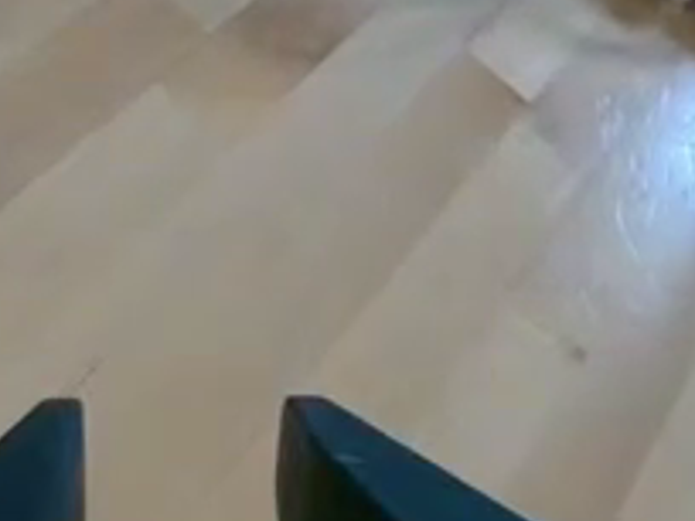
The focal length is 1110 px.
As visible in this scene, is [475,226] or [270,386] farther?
[475,226]

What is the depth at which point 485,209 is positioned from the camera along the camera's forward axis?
22.91 inches

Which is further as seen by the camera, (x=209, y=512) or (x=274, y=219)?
(x=274, y=219)

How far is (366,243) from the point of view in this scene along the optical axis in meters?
0.530

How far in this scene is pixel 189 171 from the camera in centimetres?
49.6

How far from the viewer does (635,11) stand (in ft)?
2.413

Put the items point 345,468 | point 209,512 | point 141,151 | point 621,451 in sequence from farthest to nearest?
1. point 621,451
2. point 141,151
3. point 209,512
4. point 345,468

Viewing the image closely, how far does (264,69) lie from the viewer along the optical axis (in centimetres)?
55.2

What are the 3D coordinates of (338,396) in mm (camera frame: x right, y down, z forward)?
(-6, 58, 480)

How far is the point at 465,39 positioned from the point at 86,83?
0.237 metres

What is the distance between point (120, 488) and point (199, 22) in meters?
0.246

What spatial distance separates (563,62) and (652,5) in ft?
0.357

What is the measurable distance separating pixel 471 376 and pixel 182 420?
148mm

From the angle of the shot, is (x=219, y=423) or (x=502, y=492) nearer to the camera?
(x=219, y=423)

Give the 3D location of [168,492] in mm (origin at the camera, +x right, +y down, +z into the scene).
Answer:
(-68, 88, 417)

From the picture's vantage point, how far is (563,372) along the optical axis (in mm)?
554

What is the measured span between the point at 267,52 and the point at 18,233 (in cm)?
17.9

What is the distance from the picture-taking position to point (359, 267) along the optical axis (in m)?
0.521

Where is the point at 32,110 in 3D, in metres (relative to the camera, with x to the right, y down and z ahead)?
(-0.137, -0.066, 0.468)

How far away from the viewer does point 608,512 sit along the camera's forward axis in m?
0.527

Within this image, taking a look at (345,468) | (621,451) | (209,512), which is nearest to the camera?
(345,468)

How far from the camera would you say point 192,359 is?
0.451 m

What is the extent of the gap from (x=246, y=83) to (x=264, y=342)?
0.138m
